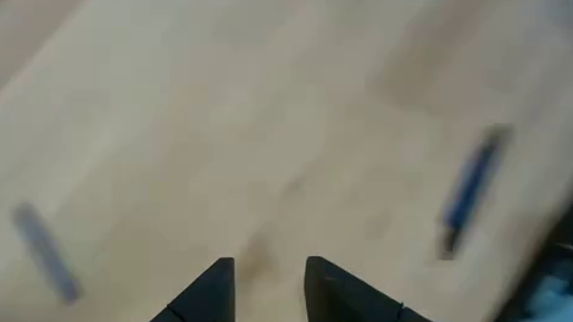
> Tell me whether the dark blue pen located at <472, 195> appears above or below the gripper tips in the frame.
Above.
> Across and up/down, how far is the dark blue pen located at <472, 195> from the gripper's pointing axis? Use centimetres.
Right by 22.4 cm, down by 6.2 cm.
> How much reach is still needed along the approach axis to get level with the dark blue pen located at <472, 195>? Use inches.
Approximately 10.6 in.
